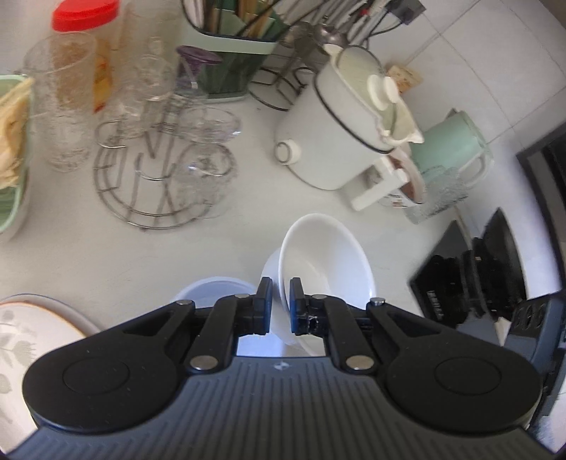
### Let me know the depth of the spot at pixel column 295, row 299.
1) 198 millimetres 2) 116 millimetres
2) 116 millimetres

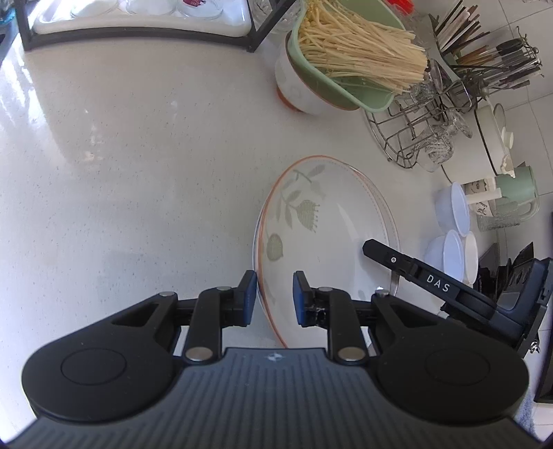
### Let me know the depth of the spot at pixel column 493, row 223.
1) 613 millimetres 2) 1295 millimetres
1) 613 millimetres

